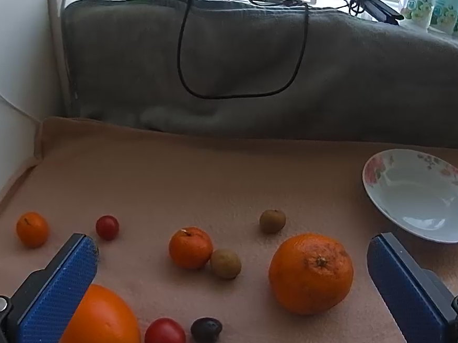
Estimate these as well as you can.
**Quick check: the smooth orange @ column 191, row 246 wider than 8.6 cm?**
No.

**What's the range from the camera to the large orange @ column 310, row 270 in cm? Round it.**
23

